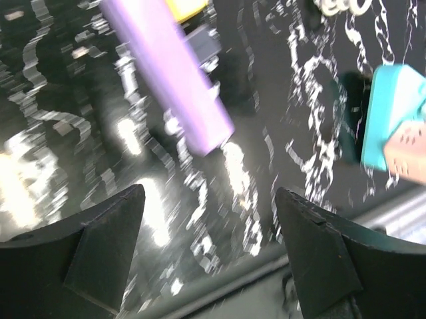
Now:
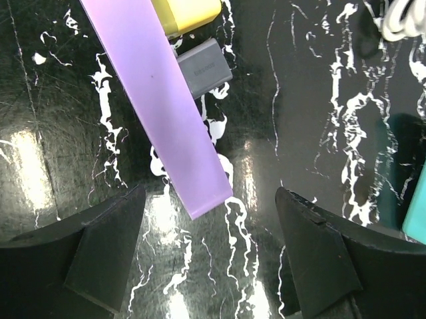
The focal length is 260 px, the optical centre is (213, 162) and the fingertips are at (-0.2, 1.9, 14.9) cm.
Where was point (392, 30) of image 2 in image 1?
[328, 7]
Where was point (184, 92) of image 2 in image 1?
[192, 61]
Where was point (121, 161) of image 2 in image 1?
[149, 121]
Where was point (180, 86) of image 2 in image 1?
[190, 57]
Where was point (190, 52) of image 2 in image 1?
[188, 35]
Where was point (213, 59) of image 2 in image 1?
[204, 40]
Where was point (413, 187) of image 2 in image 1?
[363, 127]
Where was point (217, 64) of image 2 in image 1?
[208, 43]
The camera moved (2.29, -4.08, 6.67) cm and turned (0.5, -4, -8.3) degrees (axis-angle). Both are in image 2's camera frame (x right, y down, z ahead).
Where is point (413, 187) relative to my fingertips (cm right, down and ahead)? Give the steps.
Match in image 1: (363, 127)
Lens distortion: small
With the camera's turn undone = (363, 127) rotated by (-0.5, 4, 8.3) degrees = (392, 152)
Shift in y = 152 - 187 = -35 px
Pixels from centre = 152 - 162 = -10 px
Depth = (focal length * move down - pixels from centre * move ahead) / shift = (260 * (-4.08) - (-10) * 6.67) / (-35) = (-1060.8 - (-66.7)) / (-35) = -994.1 / (-35) = 28.4 cm
Right of the camera ~ 22.1 cm
Down from the camera ~ 2.8 cm
From the fingertips = (right, down, depth) - fingertips = (22.1, 2.8, 28.4) - (-0.2, 1.9, 14.9) = (22.3, 0.9, 13.5) cm
Between the fingers? no
